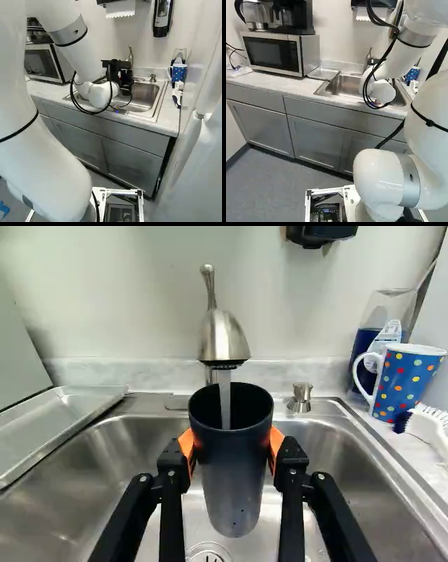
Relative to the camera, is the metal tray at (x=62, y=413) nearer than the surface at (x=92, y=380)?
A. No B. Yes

B

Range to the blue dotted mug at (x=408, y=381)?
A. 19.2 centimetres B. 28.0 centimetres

B

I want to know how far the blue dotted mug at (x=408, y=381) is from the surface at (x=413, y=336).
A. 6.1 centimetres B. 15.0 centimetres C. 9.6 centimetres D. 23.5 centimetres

C

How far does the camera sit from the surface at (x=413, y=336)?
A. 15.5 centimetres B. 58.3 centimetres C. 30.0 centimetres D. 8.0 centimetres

C

